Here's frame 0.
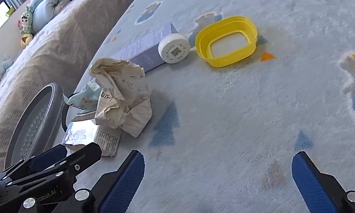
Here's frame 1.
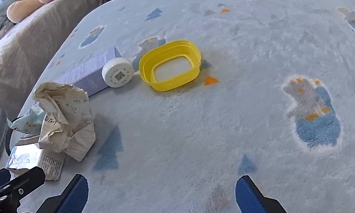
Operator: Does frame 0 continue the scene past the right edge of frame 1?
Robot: no
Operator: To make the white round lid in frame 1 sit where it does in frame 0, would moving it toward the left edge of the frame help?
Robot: no
